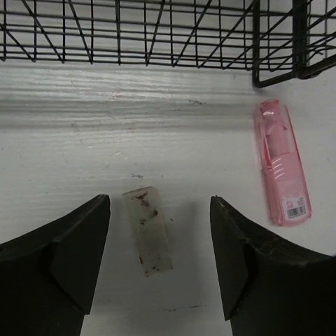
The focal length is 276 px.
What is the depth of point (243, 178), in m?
0.187
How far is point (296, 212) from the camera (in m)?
0.181
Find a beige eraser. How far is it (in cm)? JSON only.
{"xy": [148, 229], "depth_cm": 17.3}
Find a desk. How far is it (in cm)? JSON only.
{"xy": [34, 140], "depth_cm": 16.6}
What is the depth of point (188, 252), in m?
0.185
